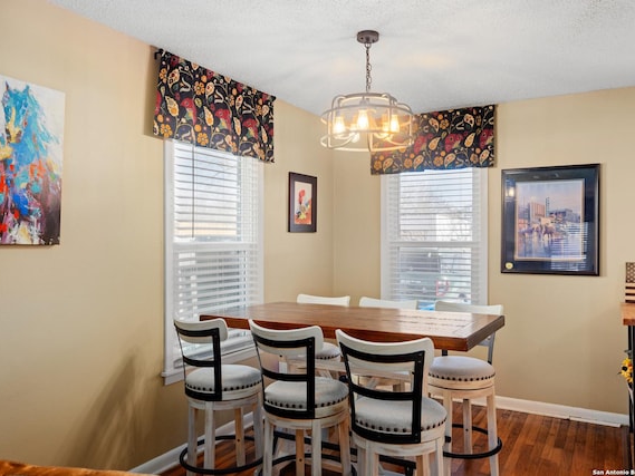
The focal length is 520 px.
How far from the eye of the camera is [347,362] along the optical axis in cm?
224

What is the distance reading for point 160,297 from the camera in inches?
124

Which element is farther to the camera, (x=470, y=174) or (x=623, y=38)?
(x=470, y=174)

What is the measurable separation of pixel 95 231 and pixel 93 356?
2.16 feet

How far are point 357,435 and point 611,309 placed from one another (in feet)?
8.22

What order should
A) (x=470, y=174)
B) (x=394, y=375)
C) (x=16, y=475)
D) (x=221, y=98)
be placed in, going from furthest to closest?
(x=470, y=174) → (x=221, y=98) → (x=394, y=375) → (x=16, y=475)

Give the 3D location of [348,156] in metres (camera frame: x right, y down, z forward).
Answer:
(0.29, -0.76, 4.83)

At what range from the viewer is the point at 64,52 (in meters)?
2.62

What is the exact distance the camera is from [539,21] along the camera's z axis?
2620mm

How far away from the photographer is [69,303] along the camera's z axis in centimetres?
264

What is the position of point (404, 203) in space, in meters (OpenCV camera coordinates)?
(0.78, -0.31, 4.62)

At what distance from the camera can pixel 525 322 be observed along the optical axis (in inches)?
160

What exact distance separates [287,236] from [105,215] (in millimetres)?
1706

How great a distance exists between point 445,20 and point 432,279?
7.83 ft

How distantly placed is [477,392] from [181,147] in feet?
7.51

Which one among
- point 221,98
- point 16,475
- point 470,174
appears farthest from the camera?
point 470,174

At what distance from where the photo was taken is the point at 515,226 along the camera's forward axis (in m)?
4.09

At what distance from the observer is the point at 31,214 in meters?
2.45

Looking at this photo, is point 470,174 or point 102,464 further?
point 470,174

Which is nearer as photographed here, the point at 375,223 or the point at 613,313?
the point at 613,313

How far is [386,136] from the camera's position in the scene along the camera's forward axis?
2.79m

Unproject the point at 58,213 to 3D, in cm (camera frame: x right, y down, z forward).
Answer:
(-126, -12, 256)

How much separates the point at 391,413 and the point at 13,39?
238cm
